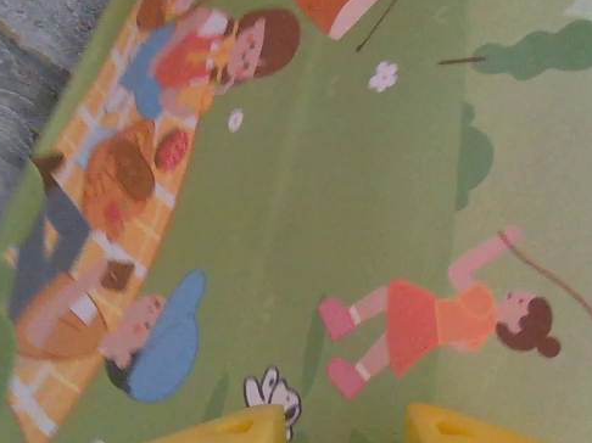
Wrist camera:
Which one's nearer, the surface at (33, 254) or the surface at (353, 375)?
Answer: the surface at (353, 375)
Find the depth of the surface at (467, 396).
Answer: 93 millimetres
Say whether the surface at (50, 72) is located less than 410 millimetres from the camera that shot this.
Answer: yes
For the log: distance between the surface at (50, 72) and the surface at (353, 375)?
Answer: 195 millimetres
